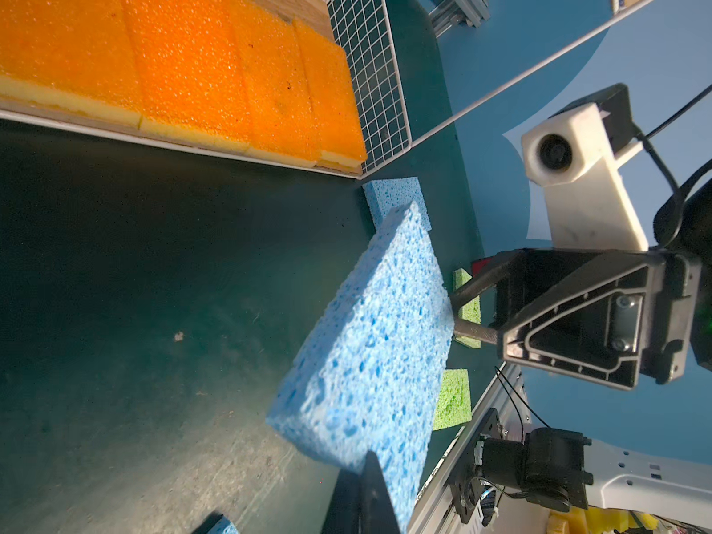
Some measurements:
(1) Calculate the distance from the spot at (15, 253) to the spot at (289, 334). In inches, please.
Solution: About 6.5 in, straight-line.
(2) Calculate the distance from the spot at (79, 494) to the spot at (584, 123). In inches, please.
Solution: About 12.1 in, straight-line.
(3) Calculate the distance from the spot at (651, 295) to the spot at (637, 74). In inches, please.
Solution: About 23.8 in, straight-line.
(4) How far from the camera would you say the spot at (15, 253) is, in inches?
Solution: 6.0 in.
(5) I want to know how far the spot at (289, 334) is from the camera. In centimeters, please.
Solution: Somewhere near 25.8 cm.
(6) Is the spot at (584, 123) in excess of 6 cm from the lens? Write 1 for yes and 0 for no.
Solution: 1
